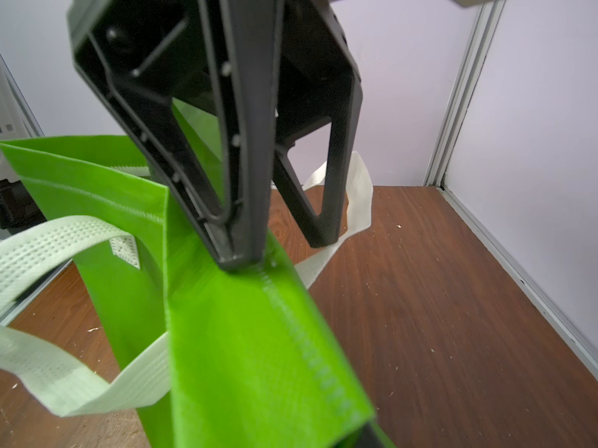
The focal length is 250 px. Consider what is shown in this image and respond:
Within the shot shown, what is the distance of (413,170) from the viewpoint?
667mm

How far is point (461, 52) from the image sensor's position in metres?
0.54

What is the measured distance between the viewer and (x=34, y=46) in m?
0.51

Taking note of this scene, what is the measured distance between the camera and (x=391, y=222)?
1.747 ft

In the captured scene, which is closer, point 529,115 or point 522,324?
point 522,324

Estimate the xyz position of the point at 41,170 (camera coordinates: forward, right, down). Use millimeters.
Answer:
(118, -128, -24)

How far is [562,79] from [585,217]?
0.594 ft

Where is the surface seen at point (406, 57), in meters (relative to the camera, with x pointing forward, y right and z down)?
(0.543, 0.225, -0.328)

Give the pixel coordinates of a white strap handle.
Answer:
(358, 186)

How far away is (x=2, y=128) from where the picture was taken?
29.3cm

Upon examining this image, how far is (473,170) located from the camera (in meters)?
0.53

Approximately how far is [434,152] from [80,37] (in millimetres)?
705

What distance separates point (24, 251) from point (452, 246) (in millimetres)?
537

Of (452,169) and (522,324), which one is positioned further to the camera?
(452,169)

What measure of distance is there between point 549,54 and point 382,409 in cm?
50.9

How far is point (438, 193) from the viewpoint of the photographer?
630mm

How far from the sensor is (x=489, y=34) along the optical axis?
48.7 centimetres
